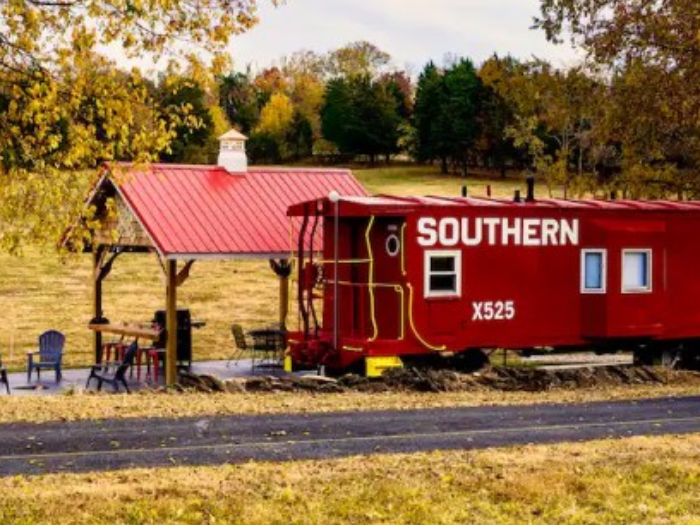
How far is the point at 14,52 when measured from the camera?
46.7ft

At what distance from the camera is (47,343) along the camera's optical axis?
2352 centimetres

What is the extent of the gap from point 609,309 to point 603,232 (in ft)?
5.01

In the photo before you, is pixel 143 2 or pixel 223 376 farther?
pixel 223 376

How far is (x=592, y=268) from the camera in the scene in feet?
71.0

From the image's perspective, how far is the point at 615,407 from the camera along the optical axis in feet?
53.0

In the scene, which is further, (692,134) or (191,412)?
(692,134)

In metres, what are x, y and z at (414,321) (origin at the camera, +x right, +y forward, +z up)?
(1.16, 19.88, -1.06)

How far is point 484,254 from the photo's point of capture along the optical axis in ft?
67.3

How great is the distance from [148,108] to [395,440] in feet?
19.5

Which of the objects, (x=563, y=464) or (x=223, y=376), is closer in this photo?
(x=563, y=464)

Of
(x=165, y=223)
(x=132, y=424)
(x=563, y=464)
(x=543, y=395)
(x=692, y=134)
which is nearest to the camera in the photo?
(x=563, y=464)

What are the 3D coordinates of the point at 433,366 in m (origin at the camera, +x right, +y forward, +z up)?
(1.56, 20.72, -1.94)

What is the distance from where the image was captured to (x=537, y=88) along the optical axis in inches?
1236

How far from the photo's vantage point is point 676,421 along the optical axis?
48.6 feet

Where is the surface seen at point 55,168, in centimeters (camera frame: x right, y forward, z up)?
(-414, 1589, 132)

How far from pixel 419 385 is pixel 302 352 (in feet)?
10.5

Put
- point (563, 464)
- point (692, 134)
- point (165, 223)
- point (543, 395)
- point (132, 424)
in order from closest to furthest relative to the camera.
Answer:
point (563, 464) → point (132, 424) → point (543, 395) → point (165, 223) → point (692, 134)

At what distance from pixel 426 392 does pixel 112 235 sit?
9040 mm

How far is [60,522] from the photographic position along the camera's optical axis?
30.2 feet

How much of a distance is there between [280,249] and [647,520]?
14480 mm

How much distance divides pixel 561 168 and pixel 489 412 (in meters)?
33.4

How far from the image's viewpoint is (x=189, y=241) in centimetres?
2215
